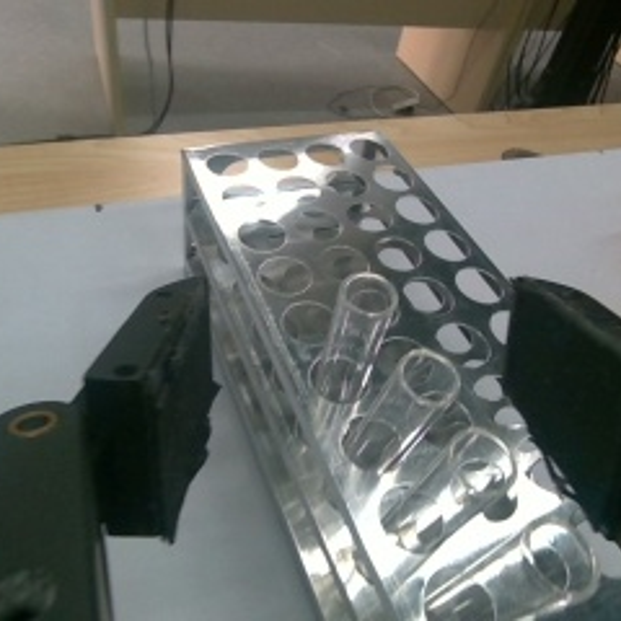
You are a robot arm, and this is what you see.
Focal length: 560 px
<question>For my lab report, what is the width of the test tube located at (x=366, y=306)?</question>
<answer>0.017 m.</answer>
